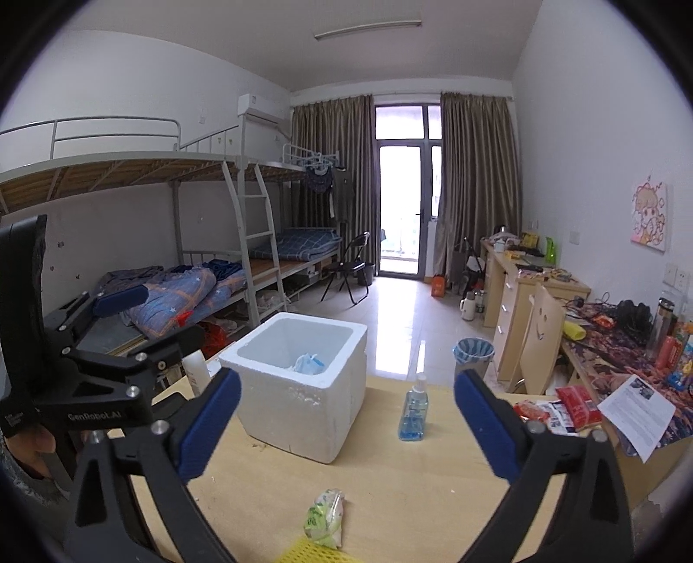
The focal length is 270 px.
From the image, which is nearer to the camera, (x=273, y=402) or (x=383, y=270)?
(x=273, y=402)

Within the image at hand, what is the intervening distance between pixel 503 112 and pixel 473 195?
1341 mm

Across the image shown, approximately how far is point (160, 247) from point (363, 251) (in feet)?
7.996

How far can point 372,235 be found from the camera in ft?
12.293

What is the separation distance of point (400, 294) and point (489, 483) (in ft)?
9.869

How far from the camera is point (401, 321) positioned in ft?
8.345

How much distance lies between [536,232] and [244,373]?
300.8 cm

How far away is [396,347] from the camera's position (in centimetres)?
209.1

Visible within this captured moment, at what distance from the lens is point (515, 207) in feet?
9.182

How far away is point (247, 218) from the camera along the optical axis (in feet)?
10.588

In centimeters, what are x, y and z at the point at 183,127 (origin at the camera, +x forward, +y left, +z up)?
(197.6, 171.3, 176.2)

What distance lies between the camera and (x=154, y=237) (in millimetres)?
2011

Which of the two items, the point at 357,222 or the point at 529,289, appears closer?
the point at 529,289

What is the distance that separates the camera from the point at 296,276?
127.37 inches

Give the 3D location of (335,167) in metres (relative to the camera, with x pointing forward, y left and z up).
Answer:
(3.264, 0.149, 1.703)

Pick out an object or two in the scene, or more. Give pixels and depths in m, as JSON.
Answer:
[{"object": "green soft packet", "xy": [325, 518], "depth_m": 0.228}]

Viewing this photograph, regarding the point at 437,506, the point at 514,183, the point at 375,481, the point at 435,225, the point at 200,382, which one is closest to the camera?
the point at 437,506

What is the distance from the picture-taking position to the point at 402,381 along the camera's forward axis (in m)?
0.540
